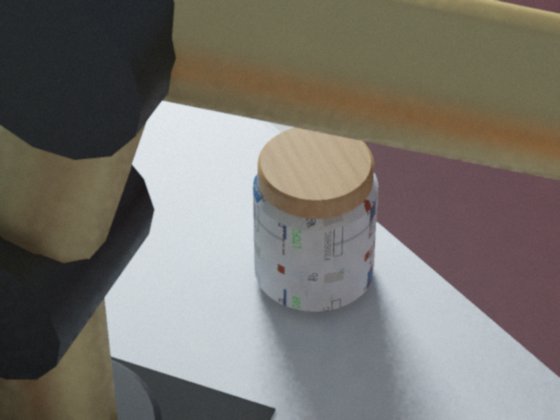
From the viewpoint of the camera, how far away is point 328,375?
1.034 metres

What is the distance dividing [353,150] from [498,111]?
323mm

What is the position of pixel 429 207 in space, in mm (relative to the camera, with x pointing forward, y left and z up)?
(1391, -117, 2)

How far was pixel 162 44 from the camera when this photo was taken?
69.5 cm

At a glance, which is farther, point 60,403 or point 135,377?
point 135,377

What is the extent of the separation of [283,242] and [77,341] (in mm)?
190

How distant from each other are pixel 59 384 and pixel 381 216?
1.997ft

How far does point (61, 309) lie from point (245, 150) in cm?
37.3

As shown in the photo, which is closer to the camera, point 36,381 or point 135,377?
point 36,381

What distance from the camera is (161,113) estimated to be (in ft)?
3.927

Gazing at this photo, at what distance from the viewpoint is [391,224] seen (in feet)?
4.759

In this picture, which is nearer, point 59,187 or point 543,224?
point 59,187

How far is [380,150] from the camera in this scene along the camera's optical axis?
141.2 centimetres

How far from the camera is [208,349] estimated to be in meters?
1.048

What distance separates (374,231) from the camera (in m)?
1.052

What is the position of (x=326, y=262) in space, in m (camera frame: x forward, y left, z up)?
(1.032, -0.027, -0.031)

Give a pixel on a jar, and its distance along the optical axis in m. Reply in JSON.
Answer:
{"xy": [314, 220], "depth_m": 1.013}

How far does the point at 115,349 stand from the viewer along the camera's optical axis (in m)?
1.048
